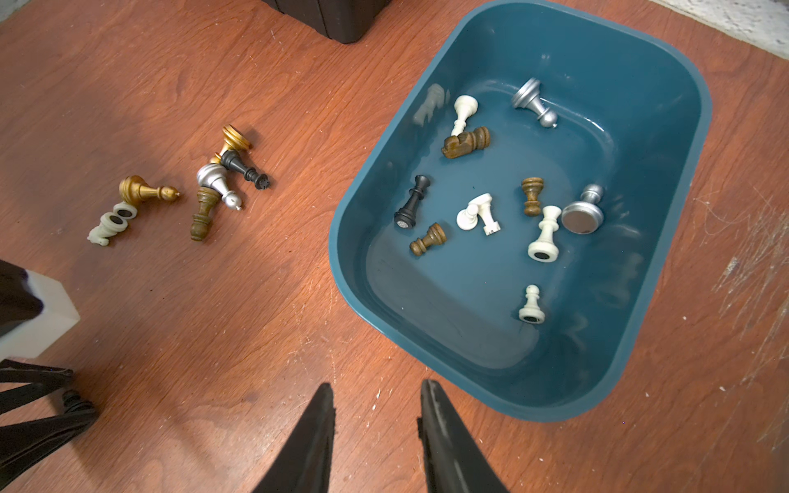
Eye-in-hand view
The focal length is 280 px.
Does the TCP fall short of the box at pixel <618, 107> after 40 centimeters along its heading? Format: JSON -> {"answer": false}
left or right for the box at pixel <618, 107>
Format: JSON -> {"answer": "right"}
